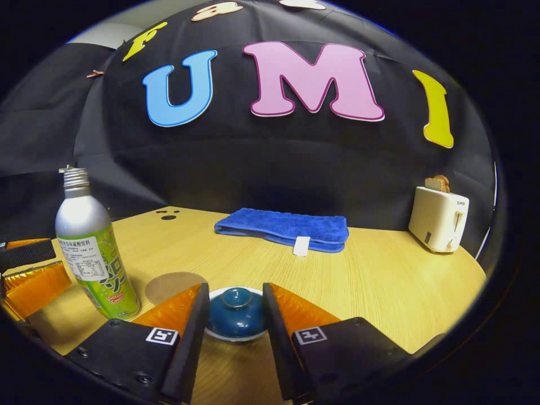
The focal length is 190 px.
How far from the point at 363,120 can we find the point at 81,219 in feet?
1.868

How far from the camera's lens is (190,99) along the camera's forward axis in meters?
0.471

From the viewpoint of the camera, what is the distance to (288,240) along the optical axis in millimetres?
416

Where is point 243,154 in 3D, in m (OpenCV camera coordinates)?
(-0.078, -0.168, 0.530)

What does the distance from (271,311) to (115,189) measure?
992 millimetres

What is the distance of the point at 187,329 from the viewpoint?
0.065 meters

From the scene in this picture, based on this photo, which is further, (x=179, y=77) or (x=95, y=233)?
(x=179, y=77)

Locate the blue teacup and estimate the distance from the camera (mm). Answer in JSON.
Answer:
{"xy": [236, 314], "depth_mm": 109}

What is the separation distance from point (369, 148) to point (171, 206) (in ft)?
2.608

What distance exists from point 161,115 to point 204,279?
656mm

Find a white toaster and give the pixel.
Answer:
[439, 218]

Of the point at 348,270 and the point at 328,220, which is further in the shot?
the point at 328,220

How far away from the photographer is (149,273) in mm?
240

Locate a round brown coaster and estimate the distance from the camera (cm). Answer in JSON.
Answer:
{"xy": [172, 286], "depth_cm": 20.5}

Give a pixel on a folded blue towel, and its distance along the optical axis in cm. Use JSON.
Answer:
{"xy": [285, 229], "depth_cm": 45.6}

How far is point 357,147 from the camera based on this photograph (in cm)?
43.0

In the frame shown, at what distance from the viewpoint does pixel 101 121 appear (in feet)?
1.834

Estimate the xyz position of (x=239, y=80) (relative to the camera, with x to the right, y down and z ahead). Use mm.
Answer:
(-69, -422, 423)

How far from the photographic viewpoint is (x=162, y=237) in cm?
41.1

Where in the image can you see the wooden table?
(381, 280)

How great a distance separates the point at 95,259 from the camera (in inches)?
3.47
